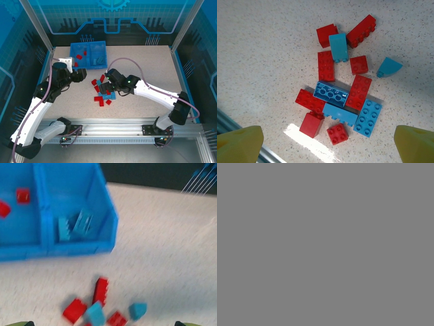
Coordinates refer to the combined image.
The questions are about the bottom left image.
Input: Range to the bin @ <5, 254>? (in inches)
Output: 14.7 inches.
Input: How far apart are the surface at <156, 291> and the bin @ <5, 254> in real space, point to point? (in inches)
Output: 14.0 inches.
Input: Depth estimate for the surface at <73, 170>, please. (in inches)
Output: 20.9 inches.
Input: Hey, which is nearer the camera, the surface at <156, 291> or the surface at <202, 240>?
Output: The surface at <156, 291>.
